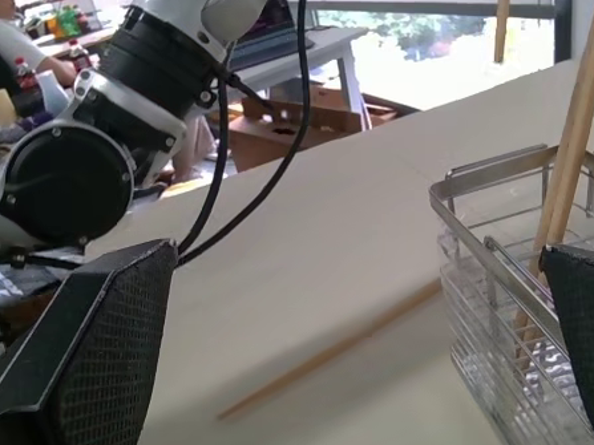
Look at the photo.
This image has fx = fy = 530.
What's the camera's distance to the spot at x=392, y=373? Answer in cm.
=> 36 cm
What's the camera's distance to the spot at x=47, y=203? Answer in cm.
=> 27 cm
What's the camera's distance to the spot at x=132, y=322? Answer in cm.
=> 8 cm
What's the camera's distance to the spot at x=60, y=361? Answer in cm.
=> 6 cm
